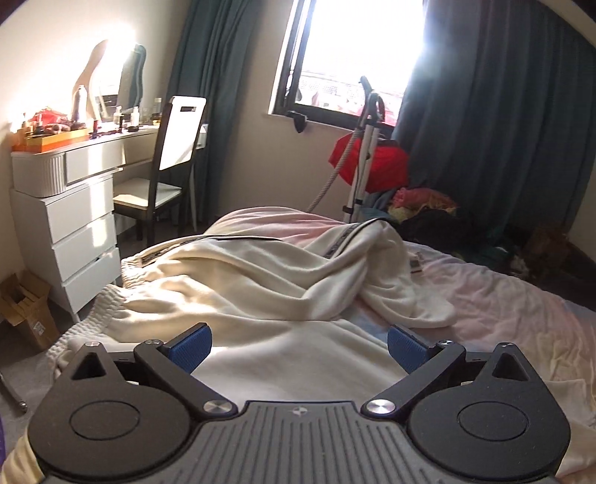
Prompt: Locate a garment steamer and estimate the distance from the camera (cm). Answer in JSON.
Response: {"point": [361, 156], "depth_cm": 112}

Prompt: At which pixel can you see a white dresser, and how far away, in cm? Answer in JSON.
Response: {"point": [71, 223], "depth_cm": 78}

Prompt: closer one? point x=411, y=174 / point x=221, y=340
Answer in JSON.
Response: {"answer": "point x=221, y=340"}

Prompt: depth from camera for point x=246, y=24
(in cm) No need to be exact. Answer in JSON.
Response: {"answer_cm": 134}

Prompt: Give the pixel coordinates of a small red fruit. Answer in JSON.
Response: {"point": null}

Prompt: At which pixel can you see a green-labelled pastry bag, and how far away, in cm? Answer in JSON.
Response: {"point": null, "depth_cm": null}

